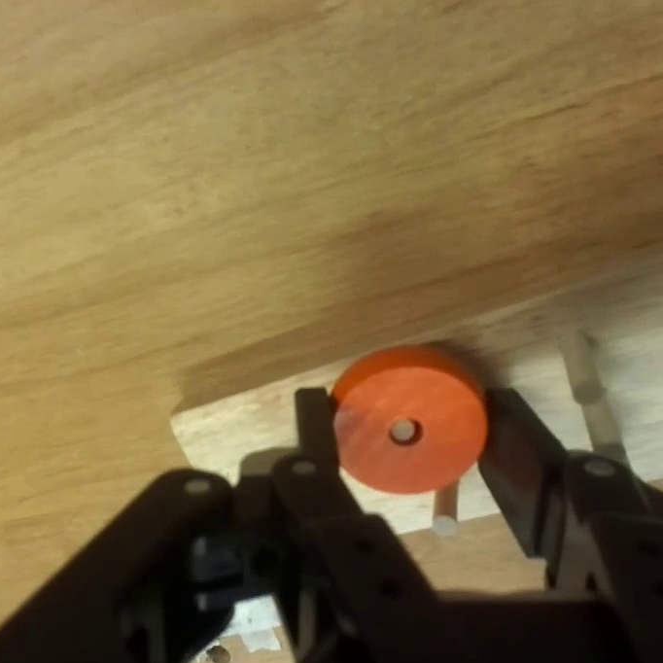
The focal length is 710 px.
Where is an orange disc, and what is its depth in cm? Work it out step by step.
Position in the image: (410, 416)
Endpoints: (400, 347), (420, 492)
Apparent size = √((420 - 400)² + (492 - 347)²) = 146 px
True size ≈ 3.4 cm
Distance from the camera = focal length × true size / apparent size = 710 × 3.4 / 146 = 16.5 cm
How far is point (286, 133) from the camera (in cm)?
17.4
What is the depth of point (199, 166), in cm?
18.3
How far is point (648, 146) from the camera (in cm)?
15.5
